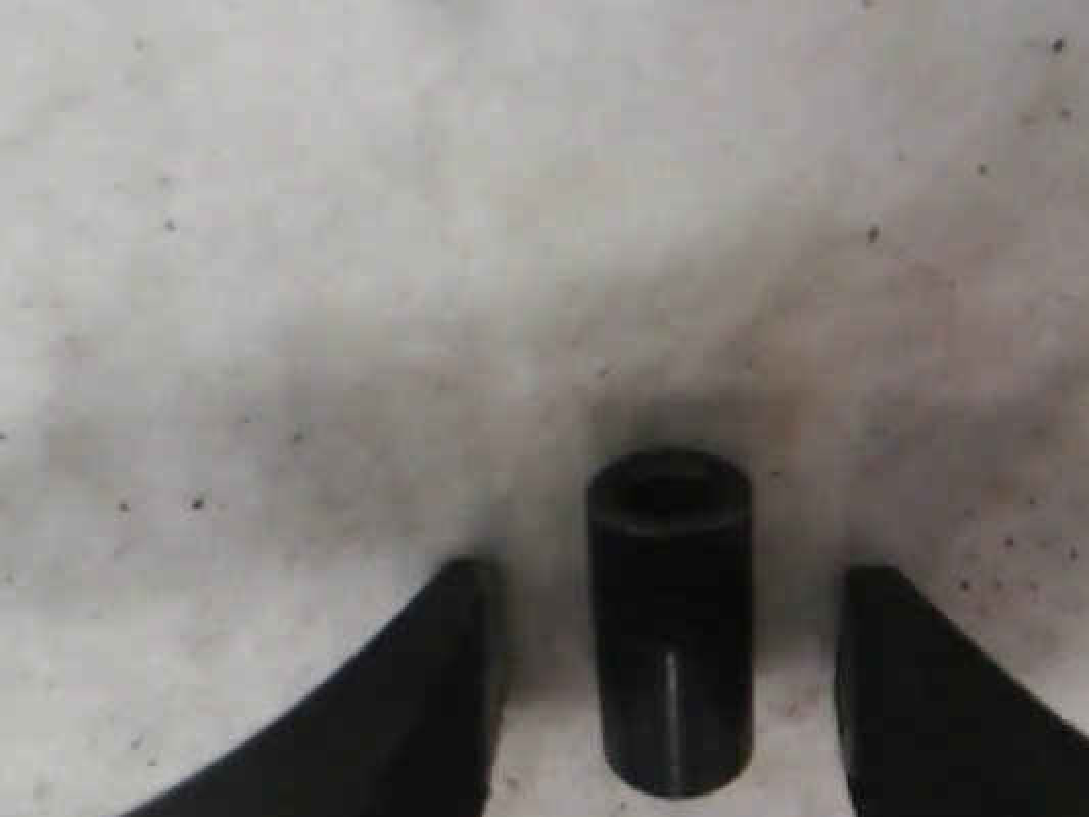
grip width for the short black sleeve ... 1.7 centimeters
the short black sleeve depth estimate ... 10.4 centimeters
